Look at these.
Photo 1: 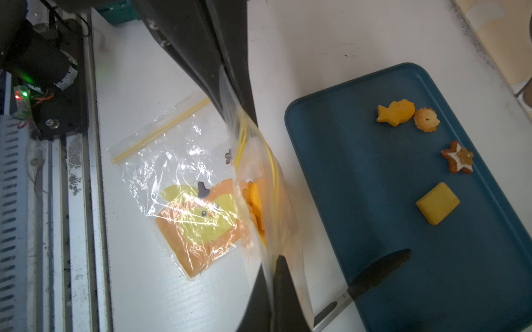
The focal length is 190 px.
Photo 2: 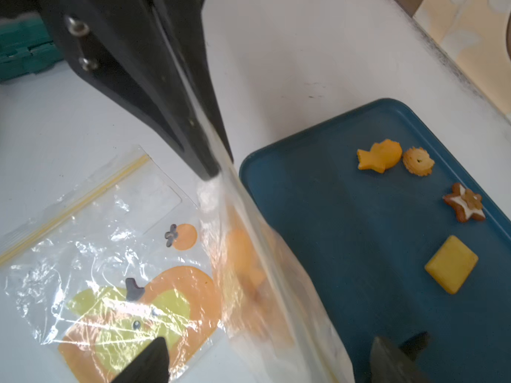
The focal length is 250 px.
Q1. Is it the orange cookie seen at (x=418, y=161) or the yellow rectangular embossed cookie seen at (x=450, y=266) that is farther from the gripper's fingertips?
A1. the orange cookie

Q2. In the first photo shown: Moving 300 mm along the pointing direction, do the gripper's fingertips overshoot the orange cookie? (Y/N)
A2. Y

